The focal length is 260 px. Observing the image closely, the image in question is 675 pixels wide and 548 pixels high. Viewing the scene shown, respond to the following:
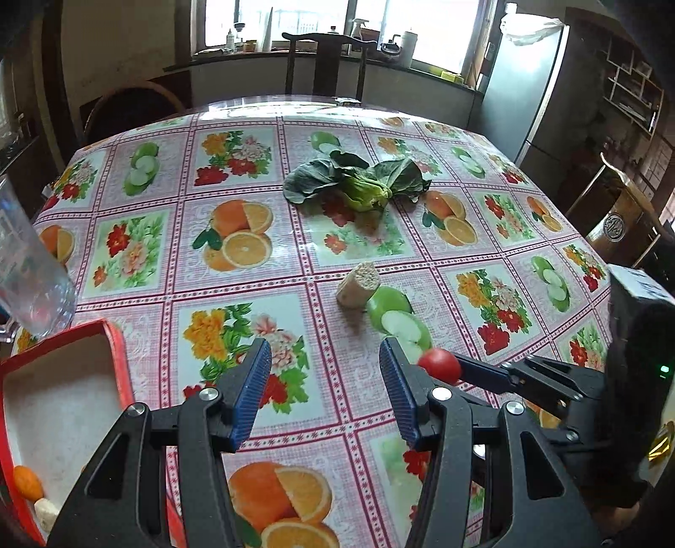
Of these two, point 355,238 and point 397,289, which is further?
point 355,238

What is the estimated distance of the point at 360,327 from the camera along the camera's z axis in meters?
0.20

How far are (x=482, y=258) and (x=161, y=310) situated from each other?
0.33m

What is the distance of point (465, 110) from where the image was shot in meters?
1.26

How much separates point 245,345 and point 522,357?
25.2 cm

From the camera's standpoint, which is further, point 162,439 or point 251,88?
point 251,88

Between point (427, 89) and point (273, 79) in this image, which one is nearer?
point (273, 79)

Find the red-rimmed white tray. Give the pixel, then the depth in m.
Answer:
(111, 337), 0.133 m

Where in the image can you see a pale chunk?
(46, 513)

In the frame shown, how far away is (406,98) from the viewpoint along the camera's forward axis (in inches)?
47.55

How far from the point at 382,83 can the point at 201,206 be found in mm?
1405

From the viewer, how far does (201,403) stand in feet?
0.23

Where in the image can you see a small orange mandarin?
(25, 482)

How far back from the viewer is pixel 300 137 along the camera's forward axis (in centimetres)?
31.4

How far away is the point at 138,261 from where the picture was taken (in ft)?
0.68

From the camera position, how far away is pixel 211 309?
192 millimetres

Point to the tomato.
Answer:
(439, 364)

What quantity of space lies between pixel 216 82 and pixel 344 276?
1.43m

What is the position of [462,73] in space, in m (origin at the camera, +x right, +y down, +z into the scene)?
(0.903, -1.334, 1.128)

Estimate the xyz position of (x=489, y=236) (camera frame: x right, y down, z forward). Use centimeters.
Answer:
(21.4, -5.2, 28.7)

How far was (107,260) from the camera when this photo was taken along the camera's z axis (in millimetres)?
202
